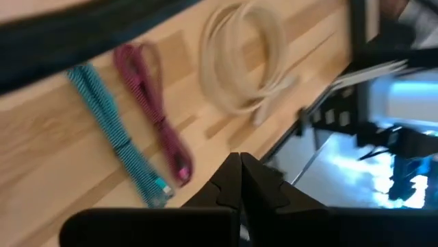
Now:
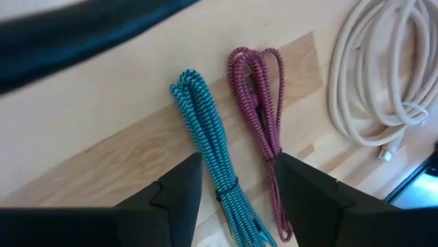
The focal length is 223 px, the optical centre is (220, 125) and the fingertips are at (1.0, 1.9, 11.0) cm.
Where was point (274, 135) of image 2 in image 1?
[158, 104]
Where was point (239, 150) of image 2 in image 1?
[131, 118]
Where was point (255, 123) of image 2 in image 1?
[139, 95]
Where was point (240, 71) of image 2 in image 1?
[122, 58]
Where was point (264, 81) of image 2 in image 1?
[143, 65]
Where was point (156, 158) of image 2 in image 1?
[59, 125]
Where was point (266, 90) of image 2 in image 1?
[145, 71]
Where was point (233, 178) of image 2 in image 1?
[125, 137]
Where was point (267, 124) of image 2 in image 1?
[150, 96]
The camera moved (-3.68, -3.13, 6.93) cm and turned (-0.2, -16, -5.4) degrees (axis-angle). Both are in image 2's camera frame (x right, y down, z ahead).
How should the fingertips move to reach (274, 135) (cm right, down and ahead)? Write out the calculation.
Same point in image 1: (158, 104)
Lens distortion: small
Corrected for the turn = (158, 104) rotated by (0.2, 16, 5.4) degrees = (224, 101)
Disparity in x = 224 - 274 = -50 px
Pixels from centre = 224 - 220 = 4 px
Depth = (focal length * move right - pixels from centre * move ahead) / disparity = (223 * (-3.68) - 4 * 6.93) / (-50) = (-820.64 - 27.72) / (-50) = -848.36 / (-50) = 17.0 cm
Right of the camera = (x - centre x) * depth / focal length = (274 - 220) * 17.0 / 223 = 4.1 cm
Down from the camera = (y - centre y) * depth / focal length = (135 - 125) * 17.0 / 223 = 0.8 cm
From the fingertips = (right, down, depth) - fingertips = (4.1, 0.8, 17.0) - (1.0, 1.9, 11.0) = (3.1, -1.1, 6.0) cm
If I closed now, would that point be between the fingertips? no
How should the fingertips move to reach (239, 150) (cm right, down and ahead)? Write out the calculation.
Same point in image 1: (131, 118)
Lens distortion: small
Corrected for the turn = (131, 118) rotated by (0.2, 16, 5.4) degrees = (198, 113)
Disparity in x = 198 - 239 = -41 px
Pixels from centre = 198 - 220 = -22 px
Depth = (focal length * move right - pixels from centre * move ahead) / disparity = (223 * (-3.68) - (-22) * 6.93) / (-41) = (-820.64 - (-152.46)) / (-41) = -668.18 / (-41) = 16.3 cm
Right of the camera = (x - centre x) * depth / focal length = (239 - 220) * 16.3 / 223 = 1.4 cm
Down from the camera = (y - centre y) * depth / focal length = (150 - 125) * 16.3 / 223 = 1.8 cm
From the fingertips = (right, down, depth) - fingertips = (1.4, 1.8, 16.3) - (1.0, 1.9, 11.0) = (0.4, -0.1, 5.3) cm
If I closed now, would that point be between the fingertips? no
